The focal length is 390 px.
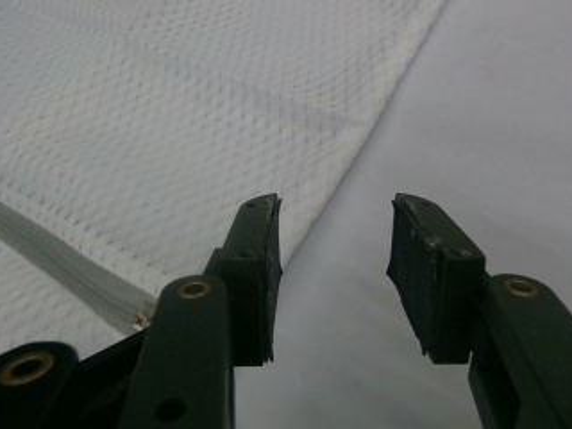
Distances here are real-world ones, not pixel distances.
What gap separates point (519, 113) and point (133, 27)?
0.717 feet

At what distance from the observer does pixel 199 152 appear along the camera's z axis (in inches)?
7.09

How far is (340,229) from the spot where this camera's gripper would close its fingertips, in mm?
35

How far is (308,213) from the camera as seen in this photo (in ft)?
0.498

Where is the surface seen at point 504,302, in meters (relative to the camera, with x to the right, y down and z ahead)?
(0.038, 0.015, 0.064)

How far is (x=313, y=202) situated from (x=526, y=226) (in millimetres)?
78

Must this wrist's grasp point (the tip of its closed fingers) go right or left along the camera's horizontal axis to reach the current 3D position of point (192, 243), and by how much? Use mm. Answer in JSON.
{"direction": "left", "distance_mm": 54}

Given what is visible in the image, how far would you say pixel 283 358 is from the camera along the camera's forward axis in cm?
12.9

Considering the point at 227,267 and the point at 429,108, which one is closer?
the point at 227,267

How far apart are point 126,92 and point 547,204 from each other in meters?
0.205

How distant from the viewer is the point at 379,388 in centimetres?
11.8

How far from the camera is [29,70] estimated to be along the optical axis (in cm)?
24.2

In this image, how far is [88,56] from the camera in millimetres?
235

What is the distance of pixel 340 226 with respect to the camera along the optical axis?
0.484 ft

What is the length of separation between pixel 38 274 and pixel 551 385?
7.07 inches

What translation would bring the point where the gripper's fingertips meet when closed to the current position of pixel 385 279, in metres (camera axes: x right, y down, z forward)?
(0.018, 0.016, 0.022)

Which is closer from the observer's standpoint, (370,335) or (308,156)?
(370,335)

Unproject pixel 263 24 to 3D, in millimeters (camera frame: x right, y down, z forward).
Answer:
(-12, -105, 215)

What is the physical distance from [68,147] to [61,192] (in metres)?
0.029

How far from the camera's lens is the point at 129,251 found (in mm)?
160

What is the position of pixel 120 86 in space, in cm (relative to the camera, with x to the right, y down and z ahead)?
(-8.8, -6.9, 21.5)

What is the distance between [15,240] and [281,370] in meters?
0.135

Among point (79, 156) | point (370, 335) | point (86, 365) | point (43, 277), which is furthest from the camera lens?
point (79, 156)

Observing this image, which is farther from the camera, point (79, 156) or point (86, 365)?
point (79, 156)

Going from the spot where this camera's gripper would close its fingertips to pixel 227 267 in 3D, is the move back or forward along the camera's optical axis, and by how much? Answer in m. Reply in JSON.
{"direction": "back", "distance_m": 0.036}

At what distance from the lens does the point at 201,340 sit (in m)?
0.060

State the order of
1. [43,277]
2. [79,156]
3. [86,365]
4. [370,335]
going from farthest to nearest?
1. [79,156]
2. [43,277]
3. [370,335]
4. [86,365]
